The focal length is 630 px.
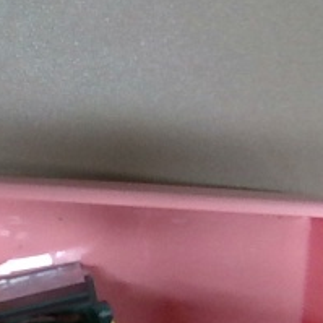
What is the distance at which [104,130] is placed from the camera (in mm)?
210

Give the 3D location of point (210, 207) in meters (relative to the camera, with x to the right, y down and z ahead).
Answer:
(0.011, 0.010, 0.147)

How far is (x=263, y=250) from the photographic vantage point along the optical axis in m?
0.220

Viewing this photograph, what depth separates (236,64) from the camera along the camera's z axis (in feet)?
0.701

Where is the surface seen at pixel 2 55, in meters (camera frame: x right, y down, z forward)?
(-0.053, -0.035, 0.204)

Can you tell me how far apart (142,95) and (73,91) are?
0.90 inches

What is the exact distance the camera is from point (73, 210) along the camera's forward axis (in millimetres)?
210

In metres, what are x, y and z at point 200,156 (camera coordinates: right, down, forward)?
(0.013, -0.002, 0.215)

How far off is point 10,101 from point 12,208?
0.036 metres

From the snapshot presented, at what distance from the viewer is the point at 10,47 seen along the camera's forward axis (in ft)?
0.669

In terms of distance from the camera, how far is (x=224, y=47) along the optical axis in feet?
0.698

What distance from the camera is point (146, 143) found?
0.213m

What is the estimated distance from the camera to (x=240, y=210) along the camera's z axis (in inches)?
5.76

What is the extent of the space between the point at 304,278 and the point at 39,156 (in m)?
0.100

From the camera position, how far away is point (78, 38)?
20.6cm
